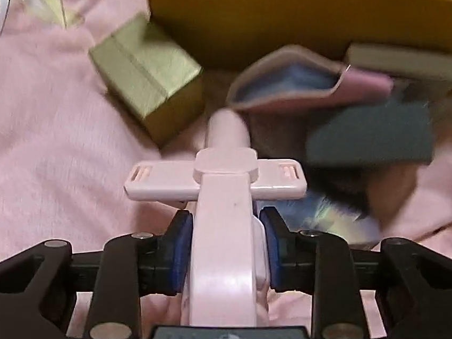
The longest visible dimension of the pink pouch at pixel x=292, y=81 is 3.7 in.
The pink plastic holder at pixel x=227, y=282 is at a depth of 4.0 in.
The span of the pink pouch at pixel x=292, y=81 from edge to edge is 1.3 in.
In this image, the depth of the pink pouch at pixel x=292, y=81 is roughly 8.7 in.
